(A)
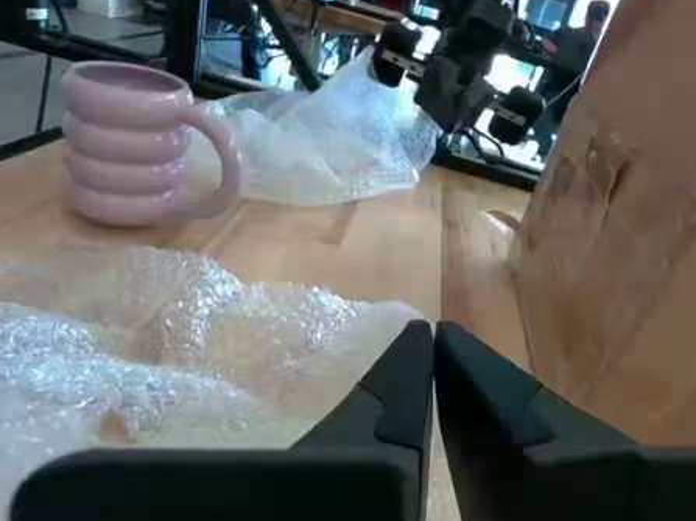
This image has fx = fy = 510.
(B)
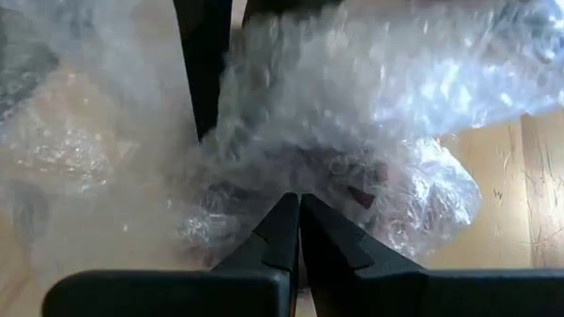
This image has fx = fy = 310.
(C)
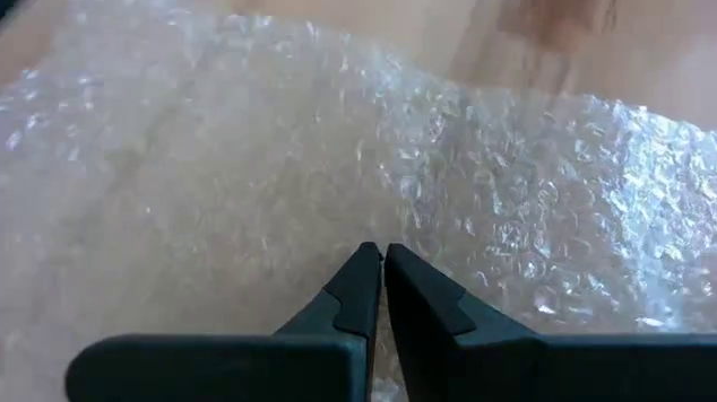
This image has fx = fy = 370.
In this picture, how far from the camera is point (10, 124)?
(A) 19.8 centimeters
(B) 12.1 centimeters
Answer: (B)
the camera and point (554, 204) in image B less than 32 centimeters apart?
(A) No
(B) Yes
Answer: (B)
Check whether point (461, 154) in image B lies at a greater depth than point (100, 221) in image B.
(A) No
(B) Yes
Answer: (B)
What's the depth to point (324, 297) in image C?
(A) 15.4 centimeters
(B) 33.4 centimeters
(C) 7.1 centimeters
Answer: (C)
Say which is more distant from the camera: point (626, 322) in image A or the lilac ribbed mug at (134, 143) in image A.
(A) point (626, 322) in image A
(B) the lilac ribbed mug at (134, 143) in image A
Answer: (B)
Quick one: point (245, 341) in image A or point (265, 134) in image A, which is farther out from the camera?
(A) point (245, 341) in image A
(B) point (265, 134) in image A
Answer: (B)
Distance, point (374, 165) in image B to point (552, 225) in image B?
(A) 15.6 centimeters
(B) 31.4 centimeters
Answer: (A)
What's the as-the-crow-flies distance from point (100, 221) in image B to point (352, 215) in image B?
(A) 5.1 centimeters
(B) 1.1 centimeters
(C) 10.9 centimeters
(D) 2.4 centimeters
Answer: (C)
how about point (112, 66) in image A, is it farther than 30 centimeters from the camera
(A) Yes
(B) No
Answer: (A)
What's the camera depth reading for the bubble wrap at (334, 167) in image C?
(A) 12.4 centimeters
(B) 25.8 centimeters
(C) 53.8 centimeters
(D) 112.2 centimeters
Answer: (A)
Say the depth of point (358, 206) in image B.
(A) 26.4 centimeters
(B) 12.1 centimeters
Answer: (B)
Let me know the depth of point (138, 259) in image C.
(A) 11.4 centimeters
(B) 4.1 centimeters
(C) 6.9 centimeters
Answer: (A)
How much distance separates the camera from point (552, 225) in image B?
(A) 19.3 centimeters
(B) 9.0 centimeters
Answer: (A)
